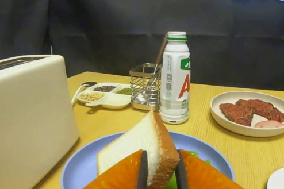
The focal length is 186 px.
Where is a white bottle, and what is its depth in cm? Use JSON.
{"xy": [175, 79], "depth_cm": 35.8}
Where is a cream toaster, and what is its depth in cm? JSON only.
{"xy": [5, 122], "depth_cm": 13.4}
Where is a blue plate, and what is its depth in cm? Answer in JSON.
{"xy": [83, 171], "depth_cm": 19.7}
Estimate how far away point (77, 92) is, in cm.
47.5
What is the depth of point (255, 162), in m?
0.23
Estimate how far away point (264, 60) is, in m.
0.61
